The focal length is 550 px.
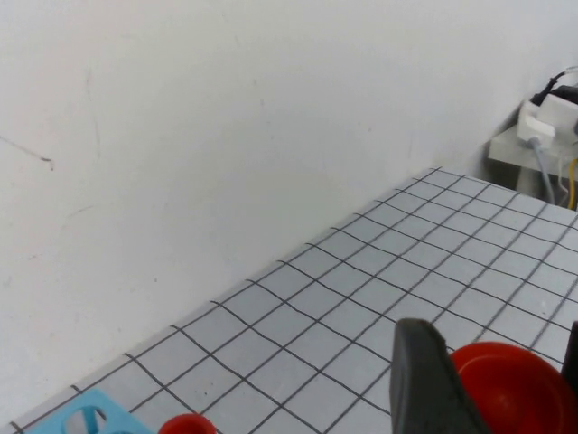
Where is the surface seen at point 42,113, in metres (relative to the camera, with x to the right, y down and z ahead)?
(-0.146, -0.065, 0.328)

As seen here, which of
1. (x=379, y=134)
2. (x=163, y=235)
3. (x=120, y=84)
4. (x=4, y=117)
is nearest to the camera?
(x=4, y=117)

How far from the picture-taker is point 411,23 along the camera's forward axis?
0.576 metres

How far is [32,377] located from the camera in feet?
1.275

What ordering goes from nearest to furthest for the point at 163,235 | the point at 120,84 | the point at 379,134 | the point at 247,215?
the point at 120,84 → the point at 163,235 → the point at 247,215 → the point at 379,134

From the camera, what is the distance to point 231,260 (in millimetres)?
496

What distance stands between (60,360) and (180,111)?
20.0cm

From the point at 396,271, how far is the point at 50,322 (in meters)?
0.300

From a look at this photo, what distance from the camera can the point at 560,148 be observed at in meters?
0.852

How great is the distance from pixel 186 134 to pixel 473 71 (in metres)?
0.467

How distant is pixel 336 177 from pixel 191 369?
0.259 m

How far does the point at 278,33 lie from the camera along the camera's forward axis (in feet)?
1.452

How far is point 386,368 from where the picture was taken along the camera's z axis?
404mm

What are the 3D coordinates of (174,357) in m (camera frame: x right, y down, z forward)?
(-0.088, 0.102, 0.418)

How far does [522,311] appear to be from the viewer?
0.469 meters

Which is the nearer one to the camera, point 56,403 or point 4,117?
point 4,117

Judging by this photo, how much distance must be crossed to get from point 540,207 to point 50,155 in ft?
1.776

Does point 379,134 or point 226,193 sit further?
point 379,134

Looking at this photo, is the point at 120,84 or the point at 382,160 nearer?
the point at 120,84

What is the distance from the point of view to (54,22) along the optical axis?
0.315 m

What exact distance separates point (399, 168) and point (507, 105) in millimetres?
299

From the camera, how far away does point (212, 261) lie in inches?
18.85

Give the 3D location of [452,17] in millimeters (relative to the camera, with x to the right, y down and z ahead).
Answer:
(185, -236, 634)
